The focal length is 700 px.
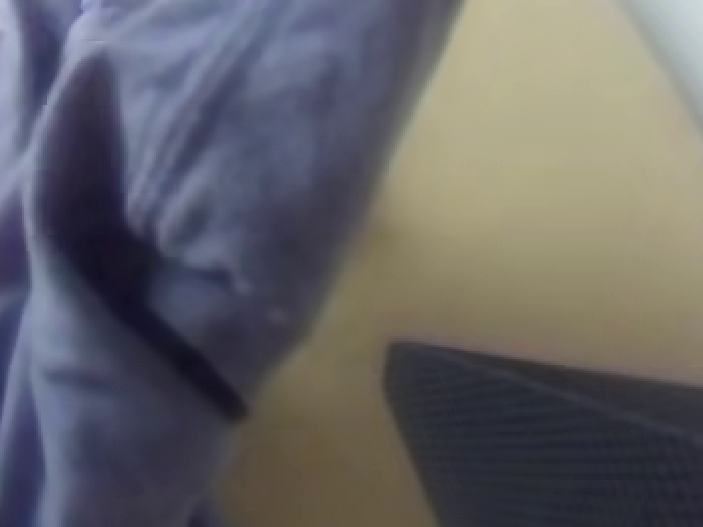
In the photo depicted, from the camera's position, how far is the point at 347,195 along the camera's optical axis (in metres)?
0.105

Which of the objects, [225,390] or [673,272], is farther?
[673,272]

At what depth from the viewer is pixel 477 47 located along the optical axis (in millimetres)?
405

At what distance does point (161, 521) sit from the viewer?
0.130 metres

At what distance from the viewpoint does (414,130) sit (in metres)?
0.367

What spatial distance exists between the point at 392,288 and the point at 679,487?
0.280 meters

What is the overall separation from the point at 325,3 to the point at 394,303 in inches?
9.53

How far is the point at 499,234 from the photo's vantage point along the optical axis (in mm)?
367

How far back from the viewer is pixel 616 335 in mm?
378

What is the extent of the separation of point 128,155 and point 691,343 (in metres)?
0.395

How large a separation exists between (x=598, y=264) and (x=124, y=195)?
1.101 ft

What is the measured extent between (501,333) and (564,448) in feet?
0.935

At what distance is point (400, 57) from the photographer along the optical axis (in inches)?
3.97

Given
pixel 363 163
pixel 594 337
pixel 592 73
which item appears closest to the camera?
pixel 363 163

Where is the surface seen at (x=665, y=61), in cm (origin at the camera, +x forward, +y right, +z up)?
(65.5, 33.8, 19.3)

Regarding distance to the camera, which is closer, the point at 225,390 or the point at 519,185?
the point at 225,390

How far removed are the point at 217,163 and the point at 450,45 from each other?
327mm

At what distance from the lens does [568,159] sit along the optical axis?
1.325 feet

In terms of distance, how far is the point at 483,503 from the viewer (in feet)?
0.268

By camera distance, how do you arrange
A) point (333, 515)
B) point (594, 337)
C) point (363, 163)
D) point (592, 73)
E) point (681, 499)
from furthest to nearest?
point (592, 73), point (594, 337), point (333, 515), point (363, 163), point (681, 499)

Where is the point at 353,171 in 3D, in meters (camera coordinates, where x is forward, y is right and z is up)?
(0.104, 0.000, 0.014)

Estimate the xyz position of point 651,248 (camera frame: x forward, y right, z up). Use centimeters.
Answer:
(40.9, 19.0, 0.5)

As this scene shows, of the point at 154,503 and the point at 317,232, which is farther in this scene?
the point at 154,503
